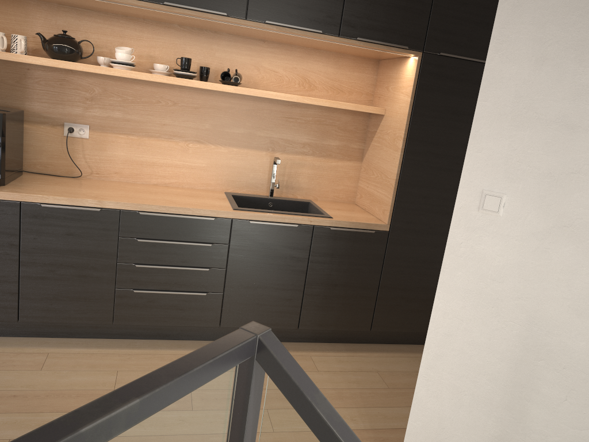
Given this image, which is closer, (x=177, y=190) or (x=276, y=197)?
(x=177, y=190)

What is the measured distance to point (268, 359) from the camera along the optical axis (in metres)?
1.12

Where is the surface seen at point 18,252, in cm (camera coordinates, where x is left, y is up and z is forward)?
(149, -17, 275)

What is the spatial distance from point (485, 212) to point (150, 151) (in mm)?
2285

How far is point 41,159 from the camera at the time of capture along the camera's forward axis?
10.5ft

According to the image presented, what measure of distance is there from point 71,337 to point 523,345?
2.44 m

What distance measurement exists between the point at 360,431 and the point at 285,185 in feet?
5.72

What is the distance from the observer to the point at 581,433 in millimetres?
1709

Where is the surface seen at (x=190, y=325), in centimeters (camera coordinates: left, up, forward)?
(63, -63, 308)

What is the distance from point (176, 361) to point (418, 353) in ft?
9.00

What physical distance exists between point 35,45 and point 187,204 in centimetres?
132

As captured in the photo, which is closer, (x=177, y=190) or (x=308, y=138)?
(x=177, y=190)

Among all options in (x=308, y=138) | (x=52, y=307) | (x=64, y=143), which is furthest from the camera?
(x=308, y=138)

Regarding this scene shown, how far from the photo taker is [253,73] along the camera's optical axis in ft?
11.1

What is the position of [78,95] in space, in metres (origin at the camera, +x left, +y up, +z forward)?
(1.34, 0.78, 3.16)

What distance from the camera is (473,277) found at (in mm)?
1832

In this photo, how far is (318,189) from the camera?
3.68 meters

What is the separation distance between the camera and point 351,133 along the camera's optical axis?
3626 mm

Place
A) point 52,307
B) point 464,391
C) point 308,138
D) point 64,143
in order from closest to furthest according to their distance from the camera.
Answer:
point 464,391 < point 52,307 < point 64,143 < point 308,138

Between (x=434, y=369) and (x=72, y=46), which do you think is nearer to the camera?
(x=434, y=369)

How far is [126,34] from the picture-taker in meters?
3.14

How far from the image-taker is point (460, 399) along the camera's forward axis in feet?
6.27

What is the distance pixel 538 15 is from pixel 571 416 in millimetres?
1323
